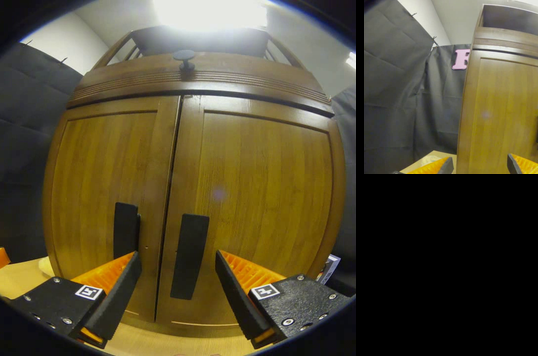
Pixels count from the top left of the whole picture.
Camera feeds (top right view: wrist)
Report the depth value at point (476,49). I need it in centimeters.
Depth: 13.8 centimeters.
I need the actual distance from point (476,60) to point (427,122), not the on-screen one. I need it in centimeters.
Best guess: 81.0 centimeters.
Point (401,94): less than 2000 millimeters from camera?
Yep.
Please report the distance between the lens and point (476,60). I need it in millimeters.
About 129 millimeters.
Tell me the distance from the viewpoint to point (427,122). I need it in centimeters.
Point (427,122) sits about 82.4 centimeters away.
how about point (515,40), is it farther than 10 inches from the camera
Nope.
